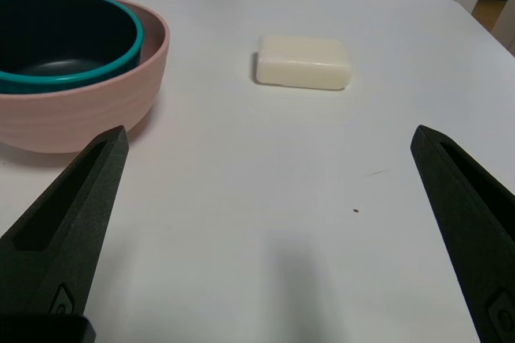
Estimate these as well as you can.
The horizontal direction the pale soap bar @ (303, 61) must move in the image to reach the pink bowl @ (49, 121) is left.
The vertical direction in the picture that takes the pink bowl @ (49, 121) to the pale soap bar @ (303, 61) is up.
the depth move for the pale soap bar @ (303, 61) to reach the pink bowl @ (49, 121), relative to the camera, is closer
